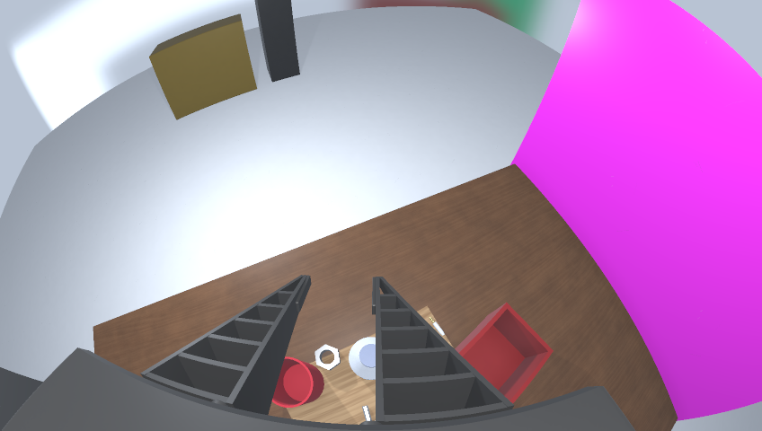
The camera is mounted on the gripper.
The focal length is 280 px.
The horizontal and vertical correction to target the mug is 114 mm left and 304 mm down.
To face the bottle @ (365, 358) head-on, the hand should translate 4 mm right and 181 mm down.
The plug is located 370 mm from the end effector's fingertips.
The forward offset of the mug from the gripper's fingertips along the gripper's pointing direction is 168 mm.
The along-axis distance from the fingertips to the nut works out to 204 mm.
